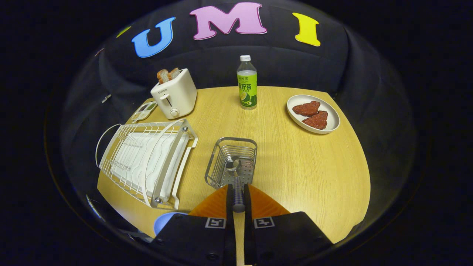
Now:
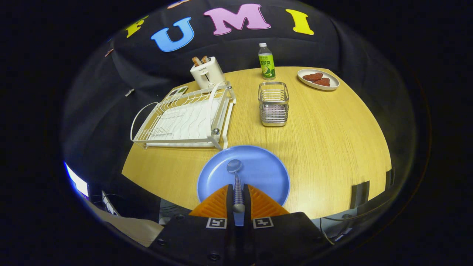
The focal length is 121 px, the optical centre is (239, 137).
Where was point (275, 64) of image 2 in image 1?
[261, 84]
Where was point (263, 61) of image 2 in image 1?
[242, 83]
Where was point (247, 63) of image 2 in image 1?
[227, 78]
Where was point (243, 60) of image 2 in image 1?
[223, 74]
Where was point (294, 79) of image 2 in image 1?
[281, 110]
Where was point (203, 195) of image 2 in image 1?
hidden
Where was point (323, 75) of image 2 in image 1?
[320, 106]
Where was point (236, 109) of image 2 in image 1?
[193, 155]
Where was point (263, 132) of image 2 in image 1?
hidden
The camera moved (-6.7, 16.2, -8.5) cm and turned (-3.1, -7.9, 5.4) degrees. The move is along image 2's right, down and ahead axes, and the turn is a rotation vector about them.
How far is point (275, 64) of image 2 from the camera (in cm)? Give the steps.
Same point in image 1: (261, 84)
Lens distortion: too large to triangulate
Depth by eye ≈ 63.0 cm
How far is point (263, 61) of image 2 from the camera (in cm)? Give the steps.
Same point in image 1: (242, 83)
Lens distortion: too large to triangulate
Depth by eye ≈ 40.8 cm
